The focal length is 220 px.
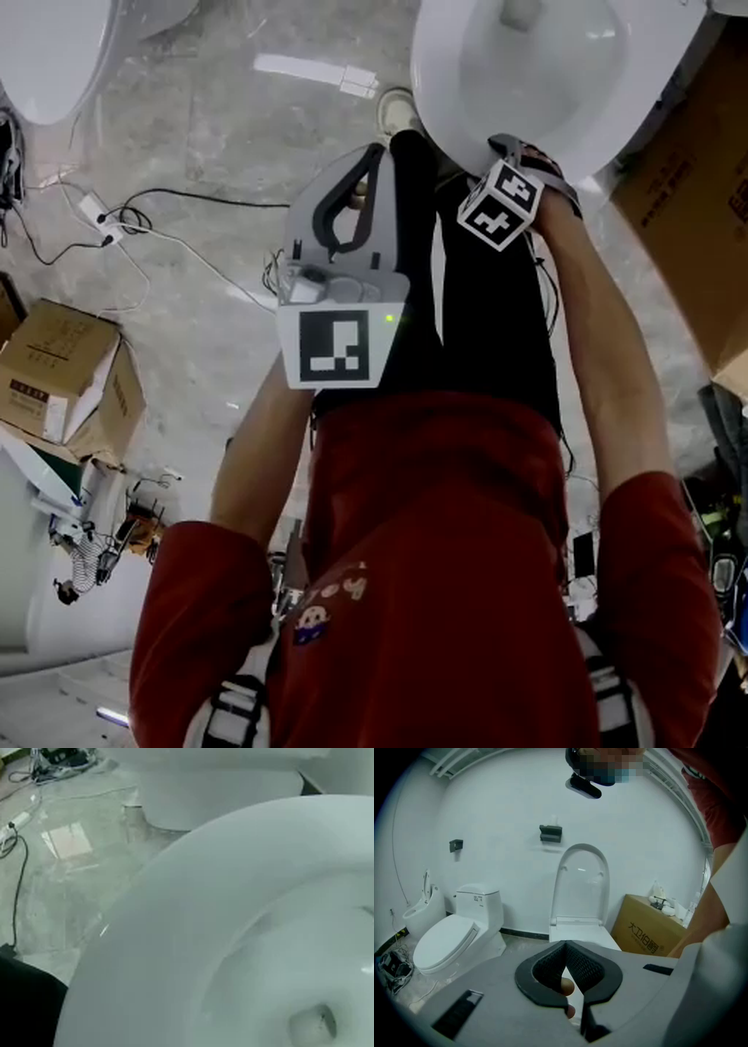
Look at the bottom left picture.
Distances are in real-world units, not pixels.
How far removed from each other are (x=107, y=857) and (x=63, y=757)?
116.3cm

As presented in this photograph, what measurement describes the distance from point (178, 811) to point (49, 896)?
53.2 cm

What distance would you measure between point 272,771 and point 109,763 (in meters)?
0.990

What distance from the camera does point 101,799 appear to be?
998mm

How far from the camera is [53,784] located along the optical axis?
3.772ft

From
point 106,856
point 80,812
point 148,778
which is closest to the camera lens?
point 148,778

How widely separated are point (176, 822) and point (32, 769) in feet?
4.045

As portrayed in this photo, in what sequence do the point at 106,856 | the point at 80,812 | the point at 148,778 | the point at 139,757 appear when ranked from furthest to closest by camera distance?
the point at 80,812
the point at 106,856
the point at 148,778
the point at 139,757

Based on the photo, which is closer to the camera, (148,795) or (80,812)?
(148,795)

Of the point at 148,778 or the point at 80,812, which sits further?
the point at 80,812

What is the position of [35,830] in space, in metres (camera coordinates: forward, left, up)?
(0.889, 0.687, 0.360)

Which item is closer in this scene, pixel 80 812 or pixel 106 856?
pixel 106 856

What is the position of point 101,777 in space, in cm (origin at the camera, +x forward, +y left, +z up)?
(113.3, 42.6, 68.6)

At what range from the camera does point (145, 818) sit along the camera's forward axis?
0.876 metres

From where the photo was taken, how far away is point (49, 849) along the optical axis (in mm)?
804

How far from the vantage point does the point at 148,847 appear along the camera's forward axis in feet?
2.607

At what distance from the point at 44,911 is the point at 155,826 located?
51.9 cm

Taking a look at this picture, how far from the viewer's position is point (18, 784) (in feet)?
4.044

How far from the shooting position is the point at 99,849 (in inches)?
31.26

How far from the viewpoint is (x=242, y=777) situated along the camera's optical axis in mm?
691

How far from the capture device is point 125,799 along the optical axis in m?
0.984

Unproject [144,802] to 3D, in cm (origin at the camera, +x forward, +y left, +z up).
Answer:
(79.6, 14.1, 35.2)

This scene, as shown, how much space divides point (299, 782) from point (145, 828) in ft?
1.867
